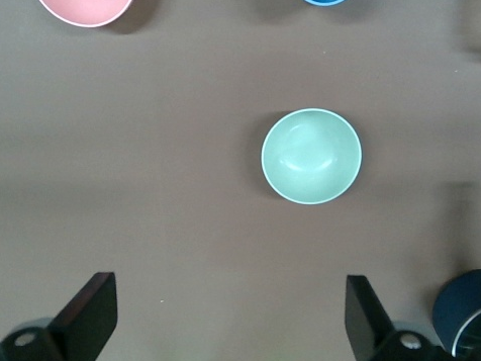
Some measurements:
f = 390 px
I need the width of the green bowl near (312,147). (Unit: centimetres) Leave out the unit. 13.7
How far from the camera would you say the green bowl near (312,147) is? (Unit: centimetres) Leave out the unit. 57.2
